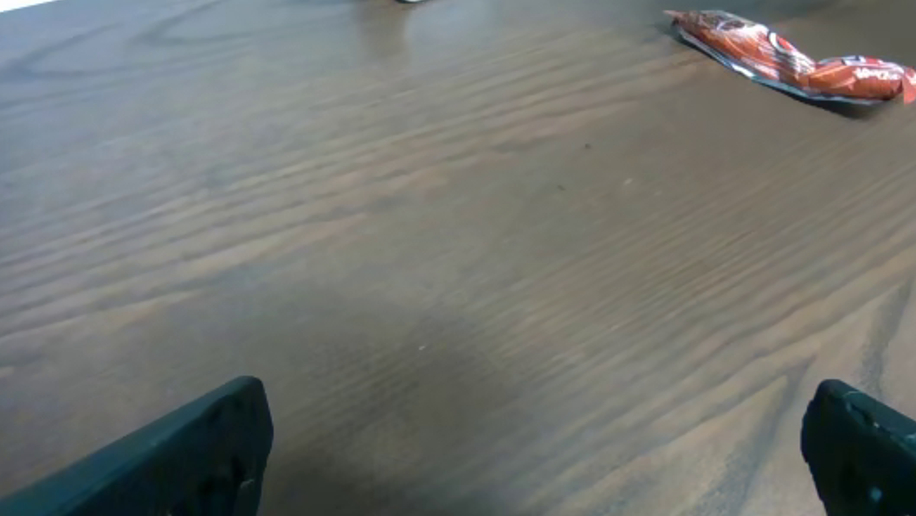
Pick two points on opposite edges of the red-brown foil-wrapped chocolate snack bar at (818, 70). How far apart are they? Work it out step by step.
Real size ~ 16.4 cm
Opposite edges: (673, 27), (912, 99)
Size in pixels = sqrt((912 - 673)**2 + (99 - 27)**2) = 250 px
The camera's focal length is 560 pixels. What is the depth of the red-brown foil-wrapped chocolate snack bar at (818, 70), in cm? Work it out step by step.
Depth = focal length * real size / size in pixels = 560 * 16.4 / 250 = 36.7 cm
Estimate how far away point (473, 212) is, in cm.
29.9
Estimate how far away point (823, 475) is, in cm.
8.9
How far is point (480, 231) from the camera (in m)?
0.290
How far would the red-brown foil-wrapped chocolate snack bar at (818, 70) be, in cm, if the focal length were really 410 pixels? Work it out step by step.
Depth = focal length * real size / size in pixels = 410 * 16.4 / 250 = 26.9 cm
